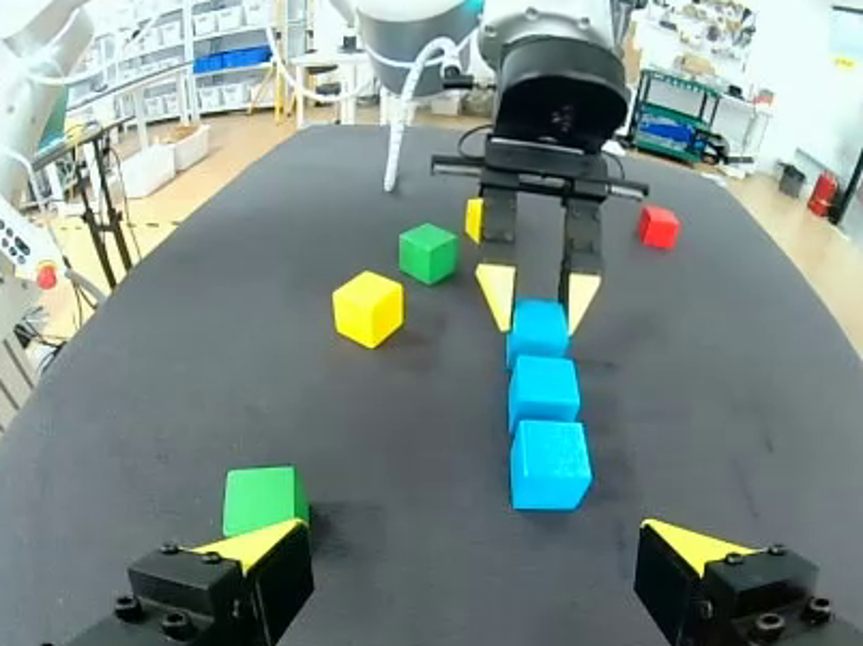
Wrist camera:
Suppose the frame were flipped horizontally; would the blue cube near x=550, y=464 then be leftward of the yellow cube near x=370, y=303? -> Yes.
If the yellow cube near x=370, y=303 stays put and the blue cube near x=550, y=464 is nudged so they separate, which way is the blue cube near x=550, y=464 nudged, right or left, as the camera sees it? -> Right.
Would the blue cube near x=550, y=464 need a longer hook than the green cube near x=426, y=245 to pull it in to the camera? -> No.
